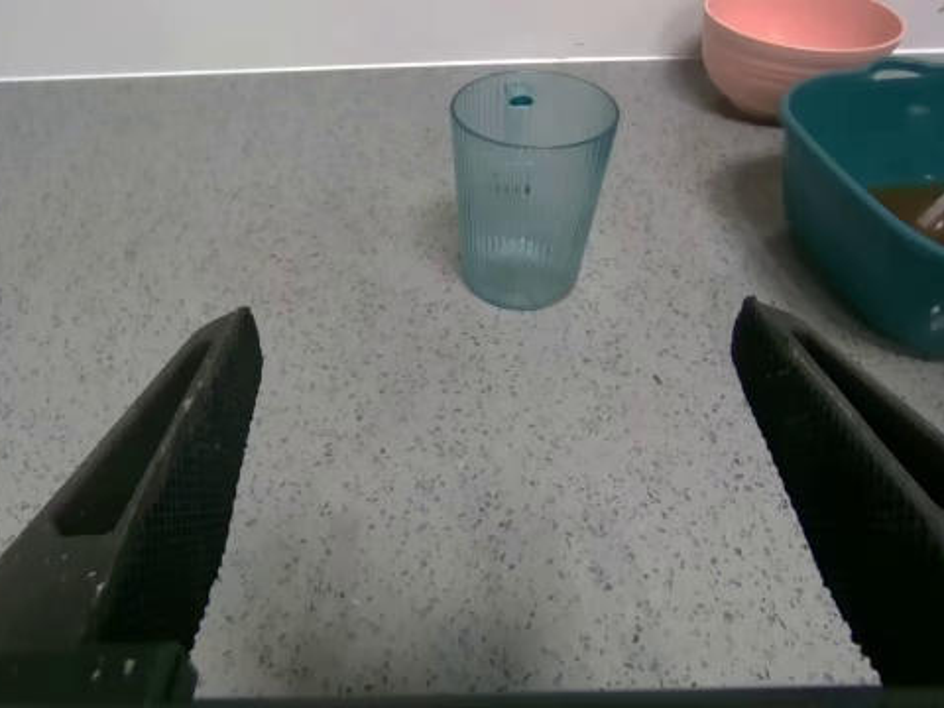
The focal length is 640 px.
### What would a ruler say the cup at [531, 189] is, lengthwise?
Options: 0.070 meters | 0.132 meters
0.132 meters

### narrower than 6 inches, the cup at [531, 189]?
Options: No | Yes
Yes

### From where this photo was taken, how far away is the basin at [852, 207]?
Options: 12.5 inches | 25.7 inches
12.5 inches

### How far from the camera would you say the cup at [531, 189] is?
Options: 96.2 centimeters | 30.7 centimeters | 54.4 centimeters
30.7 centimeters

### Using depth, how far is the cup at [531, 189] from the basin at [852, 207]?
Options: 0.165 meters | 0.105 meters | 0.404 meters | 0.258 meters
0.165 meters

